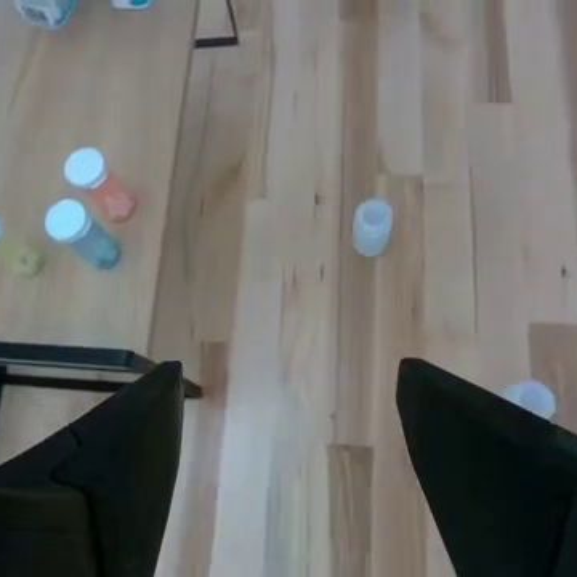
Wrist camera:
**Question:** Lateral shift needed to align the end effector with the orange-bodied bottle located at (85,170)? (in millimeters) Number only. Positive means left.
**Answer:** 109

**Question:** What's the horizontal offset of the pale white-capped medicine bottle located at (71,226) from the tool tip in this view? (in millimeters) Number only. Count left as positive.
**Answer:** 115

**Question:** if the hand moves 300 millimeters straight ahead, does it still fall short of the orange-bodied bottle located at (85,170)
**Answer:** No

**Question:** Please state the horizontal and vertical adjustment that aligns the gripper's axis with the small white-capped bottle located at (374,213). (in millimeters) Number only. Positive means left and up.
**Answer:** (-102, -32)

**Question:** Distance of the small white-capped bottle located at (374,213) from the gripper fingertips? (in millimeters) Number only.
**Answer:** 363

